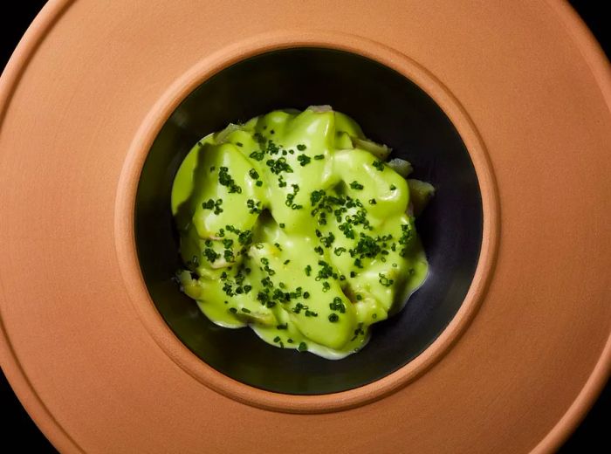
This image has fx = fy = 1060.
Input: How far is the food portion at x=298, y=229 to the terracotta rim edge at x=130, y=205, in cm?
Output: 7.6 centimeters.
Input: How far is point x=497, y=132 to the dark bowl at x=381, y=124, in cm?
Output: 6.7 centimeters.
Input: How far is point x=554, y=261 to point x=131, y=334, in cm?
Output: 17.0 centimeters.
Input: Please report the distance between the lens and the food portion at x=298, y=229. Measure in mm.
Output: 438 millimeters.
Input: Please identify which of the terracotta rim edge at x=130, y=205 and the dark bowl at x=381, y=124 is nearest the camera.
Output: The terracotta rim edge.
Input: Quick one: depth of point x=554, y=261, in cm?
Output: 42.1 centimeters.
